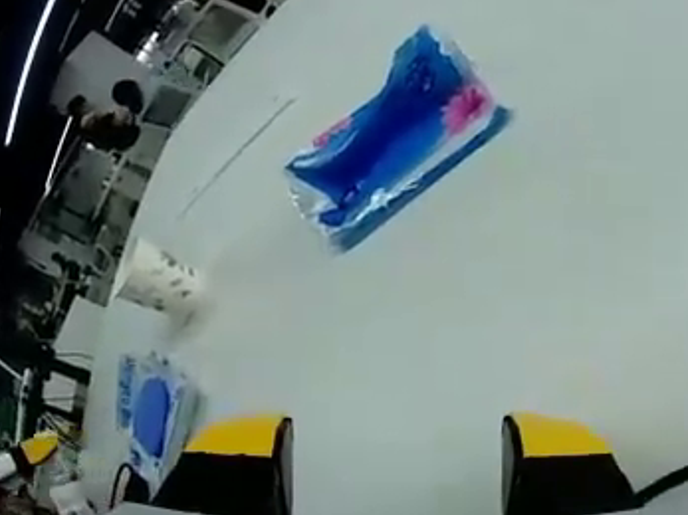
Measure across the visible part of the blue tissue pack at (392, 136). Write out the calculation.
True size ≈ 13.4 cm
Opposite edges: (304, 212), (471, 69)
Size in the image = √((471 - 304)² + (212 - 69)²) = 220 px
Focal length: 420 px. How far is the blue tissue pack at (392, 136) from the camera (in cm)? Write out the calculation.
Distance = focal length · true size / size in the image = 420 · 13.4 / 220 = 25.6 cm
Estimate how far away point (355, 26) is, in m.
0.436
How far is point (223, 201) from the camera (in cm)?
46.6
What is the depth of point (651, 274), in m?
0.124
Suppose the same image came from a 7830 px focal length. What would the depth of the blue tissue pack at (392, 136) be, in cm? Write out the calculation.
Distance = focal length · true size / size in the image = 7830 · 13.4 / 220 = 476.9 cm
